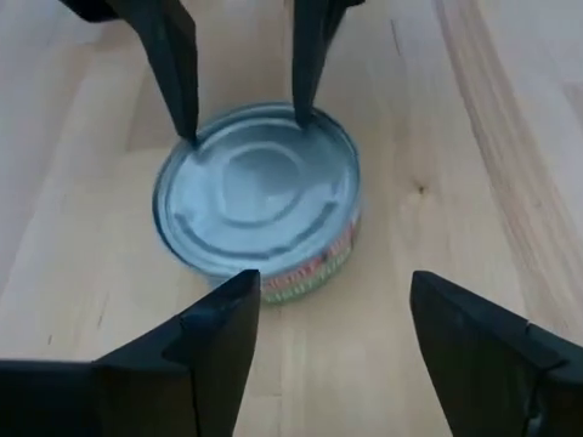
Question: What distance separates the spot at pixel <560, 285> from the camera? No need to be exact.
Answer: 0.15m

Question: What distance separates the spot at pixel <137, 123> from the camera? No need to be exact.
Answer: 0.23m

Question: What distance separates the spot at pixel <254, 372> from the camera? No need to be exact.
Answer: 0.15m

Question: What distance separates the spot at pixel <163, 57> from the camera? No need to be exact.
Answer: 0.16m

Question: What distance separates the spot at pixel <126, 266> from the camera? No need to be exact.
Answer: 0.18m

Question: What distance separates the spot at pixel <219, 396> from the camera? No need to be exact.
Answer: 0.08m

